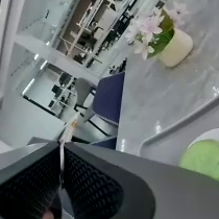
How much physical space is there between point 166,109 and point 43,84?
223.27 inches

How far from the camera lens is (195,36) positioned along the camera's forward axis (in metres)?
0.47

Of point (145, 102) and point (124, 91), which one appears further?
point (124, 91)

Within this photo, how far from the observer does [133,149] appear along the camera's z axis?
0.52m

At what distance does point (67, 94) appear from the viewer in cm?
538.3

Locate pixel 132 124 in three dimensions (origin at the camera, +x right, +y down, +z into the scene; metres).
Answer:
(0.084, 0.055, 0.594)

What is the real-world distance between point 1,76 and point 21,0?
243.1 centimetres

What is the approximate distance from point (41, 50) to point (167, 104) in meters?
3.04

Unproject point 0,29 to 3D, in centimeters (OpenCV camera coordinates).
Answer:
(-217.9, -156.6, 235.9)

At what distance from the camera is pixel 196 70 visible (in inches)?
16.66

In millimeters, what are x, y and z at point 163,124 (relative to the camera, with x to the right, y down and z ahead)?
(148, 44, 457)

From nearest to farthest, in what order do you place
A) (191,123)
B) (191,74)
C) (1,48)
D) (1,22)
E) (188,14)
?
(191,123) → (191,74) → (188,14) → (1,22) → (1,48)

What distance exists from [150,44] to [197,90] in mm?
181

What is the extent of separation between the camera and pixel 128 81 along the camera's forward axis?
80.2 centimetres

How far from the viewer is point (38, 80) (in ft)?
17.41

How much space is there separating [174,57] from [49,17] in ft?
8.36

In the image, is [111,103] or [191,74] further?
[111,103]

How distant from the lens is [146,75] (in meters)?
0.67

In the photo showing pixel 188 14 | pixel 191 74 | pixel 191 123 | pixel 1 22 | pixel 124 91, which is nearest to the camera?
pixel 191 123

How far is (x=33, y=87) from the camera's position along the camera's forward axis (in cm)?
522.3

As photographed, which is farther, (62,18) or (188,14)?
(62,18)

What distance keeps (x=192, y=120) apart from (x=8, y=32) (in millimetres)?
3475

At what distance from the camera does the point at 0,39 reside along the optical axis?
100.66 inches
